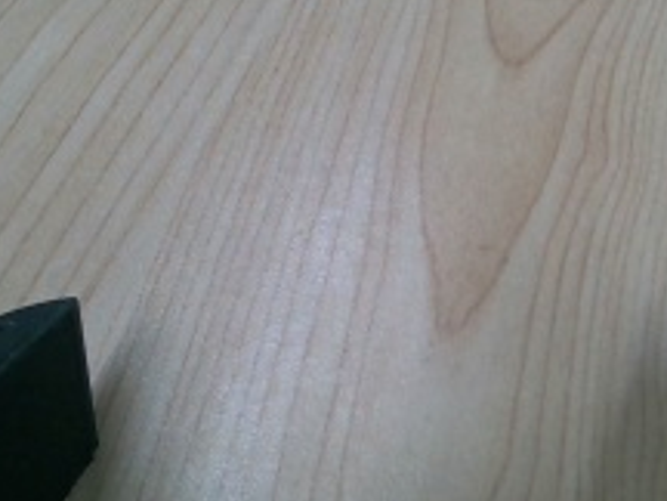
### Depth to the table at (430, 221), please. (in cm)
approx. 13.2 cm

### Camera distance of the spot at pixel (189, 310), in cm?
approx. 11.8 cm

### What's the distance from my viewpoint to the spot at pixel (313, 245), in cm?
approx. 12.8 cm

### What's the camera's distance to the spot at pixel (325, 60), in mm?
approx. 164 mm

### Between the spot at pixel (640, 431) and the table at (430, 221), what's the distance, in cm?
approx. 5.3 cm

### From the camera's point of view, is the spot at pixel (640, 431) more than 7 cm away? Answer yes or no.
yes

